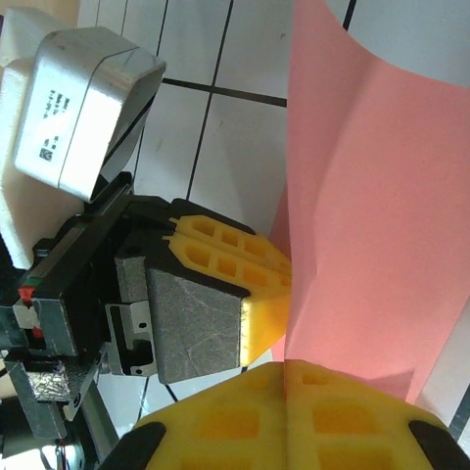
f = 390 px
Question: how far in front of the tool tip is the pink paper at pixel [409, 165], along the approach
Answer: roughly 64 millimetres

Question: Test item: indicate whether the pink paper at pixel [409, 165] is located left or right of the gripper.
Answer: right

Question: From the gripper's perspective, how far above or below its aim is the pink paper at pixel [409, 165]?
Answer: 35 millimetres up

